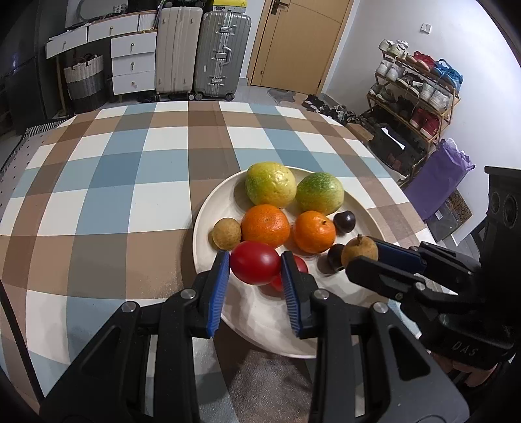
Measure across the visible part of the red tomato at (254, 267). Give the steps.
Actual size ~ 2.8 cm
Endpoints: (254, 285), (256, 241)
Size in pixels = sqrt((256 - 254)**2 + (285 - 241)**2) = 44 px
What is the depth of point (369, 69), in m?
1.440
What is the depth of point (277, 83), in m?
1.983
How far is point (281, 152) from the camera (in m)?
0.301
